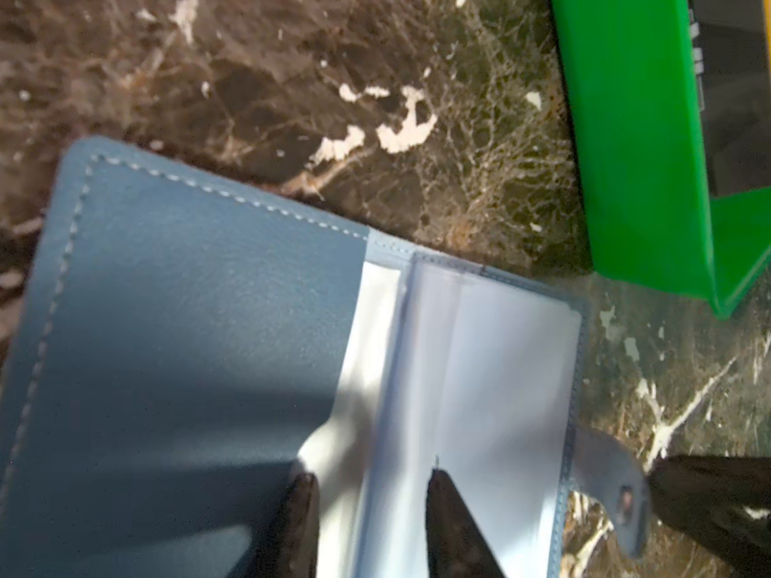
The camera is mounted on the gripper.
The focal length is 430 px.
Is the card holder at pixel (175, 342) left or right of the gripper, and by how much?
left by 3.4cm

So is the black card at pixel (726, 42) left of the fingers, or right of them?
right

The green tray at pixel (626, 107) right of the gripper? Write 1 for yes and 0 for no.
1

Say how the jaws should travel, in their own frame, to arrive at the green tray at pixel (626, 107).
right by 8.3cm, then up by 6.3cm, then forward by 7.8cm

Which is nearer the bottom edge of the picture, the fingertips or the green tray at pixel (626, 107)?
the fingertips

